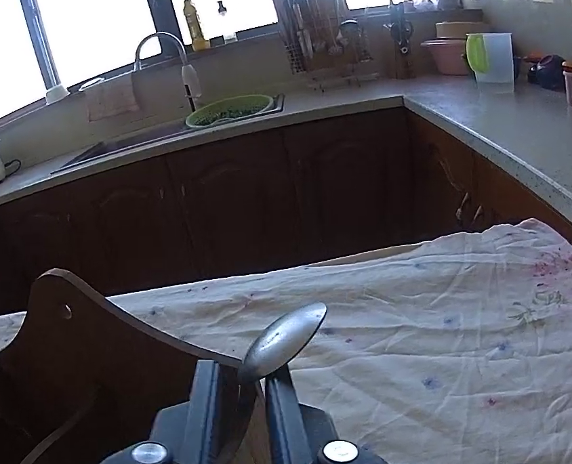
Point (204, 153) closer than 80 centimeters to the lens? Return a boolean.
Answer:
False
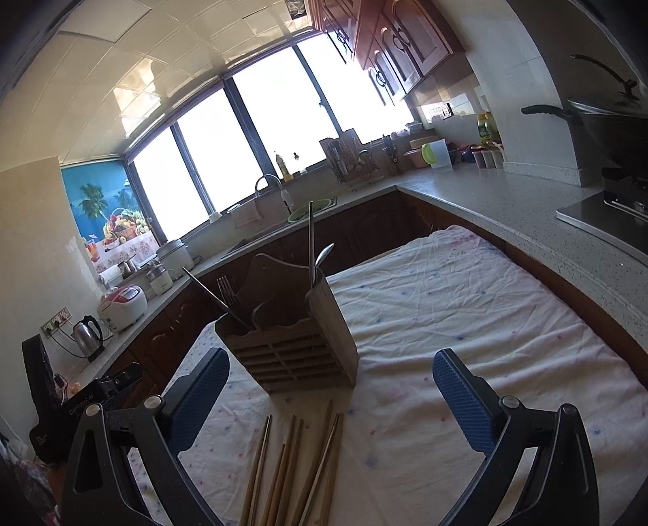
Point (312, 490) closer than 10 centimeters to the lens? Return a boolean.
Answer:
False
